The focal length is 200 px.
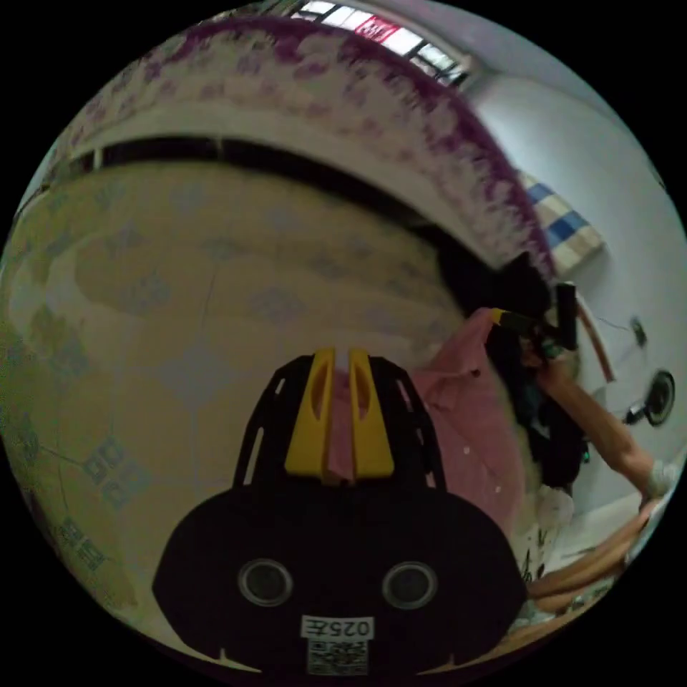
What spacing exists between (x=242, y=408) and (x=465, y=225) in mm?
763

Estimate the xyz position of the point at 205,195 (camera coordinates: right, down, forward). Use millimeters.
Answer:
(-289, -317, 278)

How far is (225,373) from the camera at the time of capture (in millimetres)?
212

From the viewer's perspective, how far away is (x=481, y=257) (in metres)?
0.667

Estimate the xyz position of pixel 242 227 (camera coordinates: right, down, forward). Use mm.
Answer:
(-199, -234, 314)

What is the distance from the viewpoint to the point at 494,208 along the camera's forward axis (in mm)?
463

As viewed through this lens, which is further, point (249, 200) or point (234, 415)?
point (249, 200)

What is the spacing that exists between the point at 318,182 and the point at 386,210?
8.76 inches

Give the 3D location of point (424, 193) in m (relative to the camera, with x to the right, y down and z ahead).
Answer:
(0.205, -0.413, 0.413)

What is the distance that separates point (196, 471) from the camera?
0.149m

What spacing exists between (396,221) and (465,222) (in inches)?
9.15

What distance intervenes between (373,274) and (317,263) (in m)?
0.149

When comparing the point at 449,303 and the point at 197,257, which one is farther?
the point at 449,303

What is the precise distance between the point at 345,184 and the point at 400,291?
315 mm

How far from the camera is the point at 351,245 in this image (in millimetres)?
458

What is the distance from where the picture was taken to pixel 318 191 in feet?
1.436

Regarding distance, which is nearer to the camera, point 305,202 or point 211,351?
point 211,351

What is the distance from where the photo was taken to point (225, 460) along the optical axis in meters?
0.170

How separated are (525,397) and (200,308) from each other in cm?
93.4

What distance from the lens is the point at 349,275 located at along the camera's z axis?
412 millimetres

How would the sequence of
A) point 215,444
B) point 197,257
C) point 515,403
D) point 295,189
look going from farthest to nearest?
point 515,403 > point 295,189 > point 197,257 > point 215,444

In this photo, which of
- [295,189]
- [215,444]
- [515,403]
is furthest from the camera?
[515,403]

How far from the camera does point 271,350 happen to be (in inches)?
10.10
